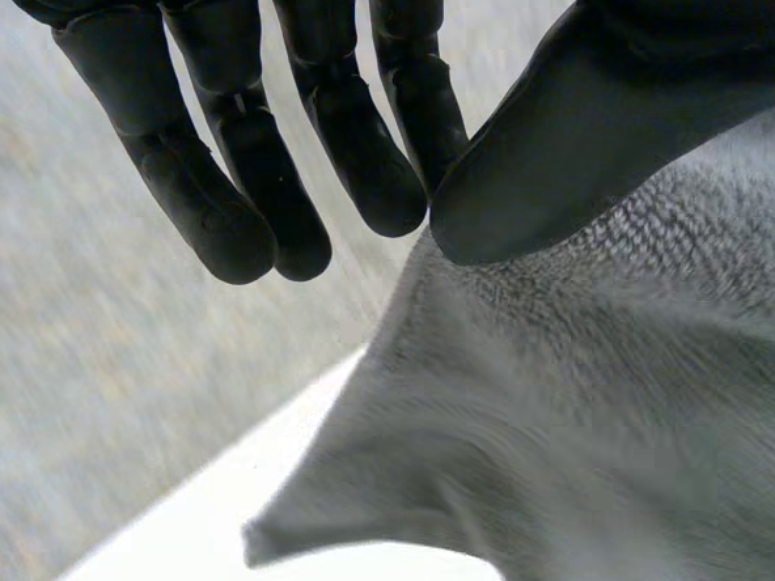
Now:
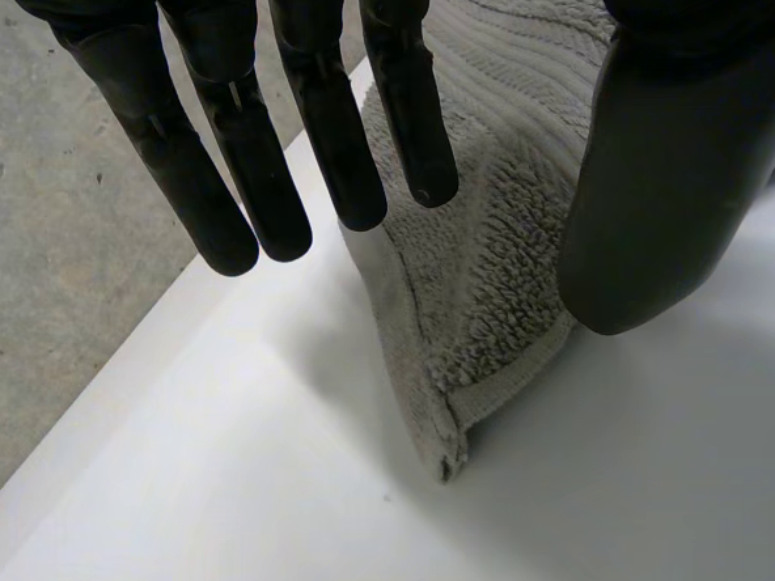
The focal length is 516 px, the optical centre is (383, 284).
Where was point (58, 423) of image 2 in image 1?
[128, 530]
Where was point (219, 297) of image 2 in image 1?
[279, 480]
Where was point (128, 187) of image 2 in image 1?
[231, 371]
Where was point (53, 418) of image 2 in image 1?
[124, 524]
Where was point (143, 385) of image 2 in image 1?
[213, 529]
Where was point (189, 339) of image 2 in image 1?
[253, 506]
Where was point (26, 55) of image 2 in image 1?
[201, 280]
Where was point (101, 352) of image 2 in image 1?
[173, 482]
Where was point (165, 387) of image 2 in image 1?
[233, 539]
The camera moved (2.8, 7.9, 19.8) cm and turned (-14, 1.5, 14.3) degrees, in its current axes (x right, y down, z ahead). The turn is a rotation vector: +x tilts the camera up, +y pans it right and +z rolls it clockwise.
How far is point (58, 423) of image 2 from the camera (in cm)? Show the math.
Match in image 1: (128, 530)
Lens distortion: small
Without the rotation = (128, 530) rotated by (14, -1.5, -14.3) degrees = (184, 443)
Shift in x = 184 - 58 = 126 px
Pixels from centre = 184 - 383 = -199 px
Depth = (focal length × move right - pixels from centre × move ahead) / shift = (516 × 2.8 - (-199) × 19.8) / 126 = (1444.8 - (-3940.2)) / 126 = 5385 / 126 = 42.7 cm
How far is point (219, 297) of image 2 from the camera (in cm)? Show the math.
Match in image 1: (279, 480)
Lens distortion: small
Without the rotation = (279, 480) rotated by (14, -1.5, -14.3) degrees = (306, 367)
Shift in x = 306 - 219 = 87 px
Pixels from centre = 306 - 383 = -77 px
Depth = (focal length × move right - pixels from centre × move ahead) / shift = (516 × 2.8 - (-77) × 19.8) / 87 = (1444.8 - (-1524.6)) / 87 = 2969.4 / 87 = 34.1 cm
